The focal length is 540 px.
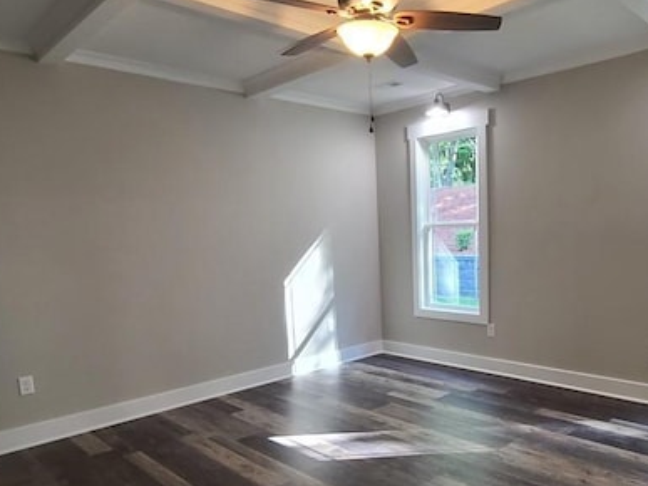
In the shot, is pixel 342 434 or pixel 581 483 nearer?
pixel 581 483

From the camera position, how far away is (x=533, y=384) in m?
4.37

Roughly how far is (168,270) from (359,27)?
2.62 m

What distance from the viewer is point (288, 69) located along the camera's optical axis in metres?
4.32

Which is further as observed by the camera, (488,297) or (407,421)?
(488,297)

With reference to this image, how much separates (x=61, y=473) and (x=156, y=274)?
5.27 ft

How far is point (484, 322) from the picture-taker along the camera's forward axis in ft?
16.1

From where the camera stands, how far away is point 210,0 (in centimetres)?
309

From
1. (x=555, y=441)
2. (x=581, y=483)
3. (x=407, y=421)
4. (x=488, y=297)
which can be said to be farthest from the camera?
(x=488, y=297)

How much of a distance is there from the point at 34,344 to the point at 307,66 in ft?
8.81

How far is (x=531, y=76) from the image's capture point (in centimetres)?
445

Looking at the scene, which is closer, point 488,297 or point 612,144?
point 612,144

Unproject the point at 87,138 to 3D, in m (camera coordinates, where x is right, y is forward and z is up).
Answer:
(-1.61, 4.17, 0.71)

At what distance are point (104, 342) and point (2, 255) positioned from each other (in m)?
0.86

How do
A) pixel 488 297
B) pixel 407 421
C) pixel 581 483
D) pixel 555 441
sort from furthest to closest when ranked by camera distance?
1. pixel 488 297
2. pixel 407 421
3. pixel 555 441
4. pixel 581 483

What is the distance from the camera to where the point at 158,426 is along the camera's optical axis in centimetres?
401

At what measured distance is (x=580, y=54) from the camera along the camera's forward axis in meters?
4.03

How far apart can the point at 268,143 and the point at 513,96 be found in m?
2.19

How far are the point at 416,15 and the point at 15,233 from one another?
291 cm

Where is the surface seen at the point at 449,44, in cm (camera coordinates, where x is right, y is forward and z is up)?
(91, 393, 140)

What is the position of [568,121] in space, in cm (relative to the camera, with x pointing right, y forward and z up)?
(197, 422, 98)

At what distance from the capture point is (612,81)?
12.9ft

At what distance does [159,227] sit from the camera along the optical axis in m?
4.47
